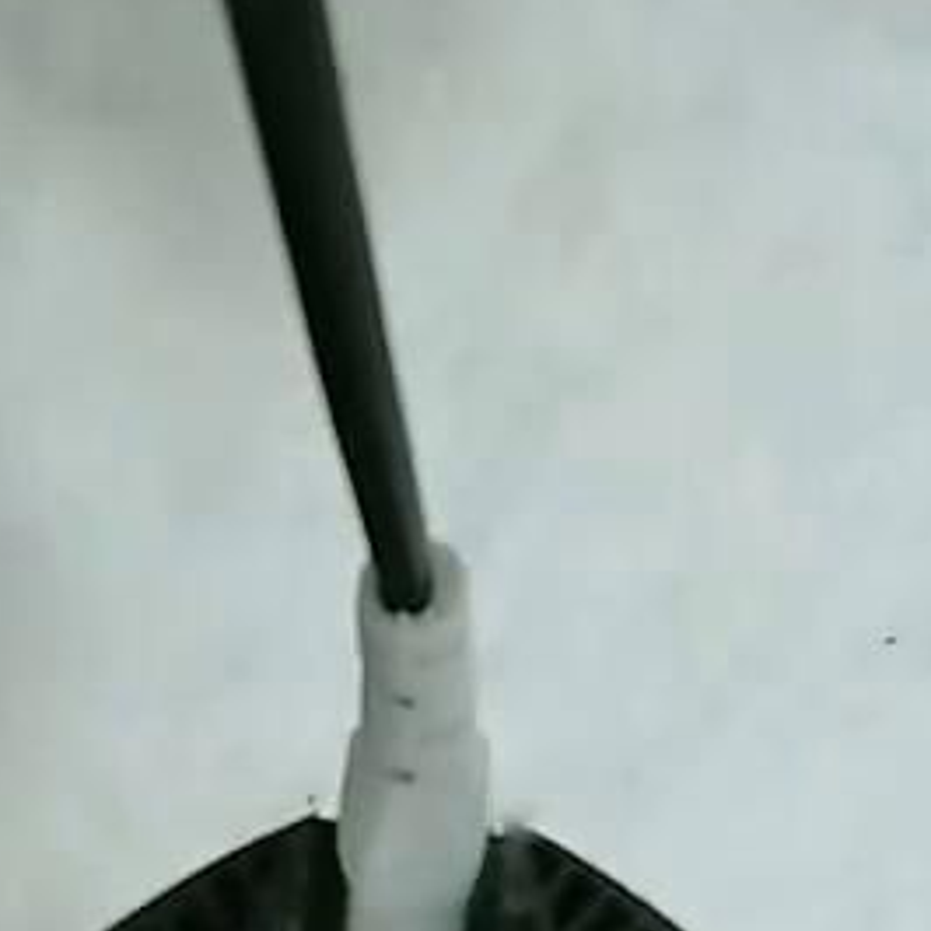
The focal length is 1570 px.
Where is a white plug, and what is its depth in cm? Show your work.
Pixel: (414, 803)
Opposite edges: (337, 838), (484, 845)
Apparent size = √((484 − 337)² + (845 − 838)²) = 147 px
True size ≈ 1.2 cm
Distance from the camera = focal length × true size ÷ apparent size = 1570 × 1.2 ÷ 147 = 12.8 cm
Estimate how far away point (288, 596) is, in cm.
18.6
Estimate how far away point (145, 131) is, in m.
0.161
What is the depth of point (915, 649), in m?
0.188
